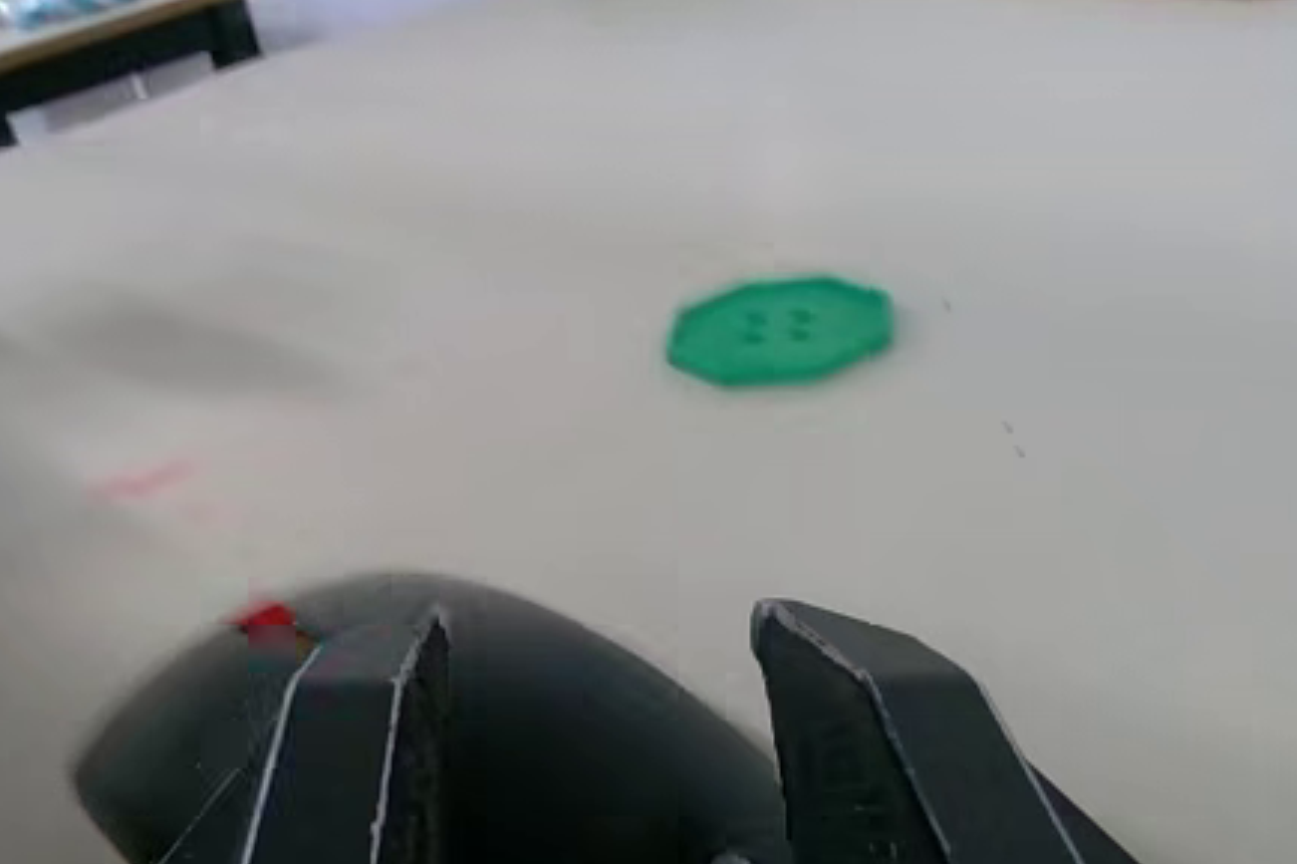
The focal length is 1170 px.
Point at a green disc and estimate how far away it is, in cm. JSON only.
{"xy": [796, 330], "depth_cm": 23.3}
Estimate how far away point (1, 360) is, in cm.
33.3
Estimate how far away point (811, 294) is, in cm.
24.4
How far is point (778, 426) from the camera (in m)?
0.208
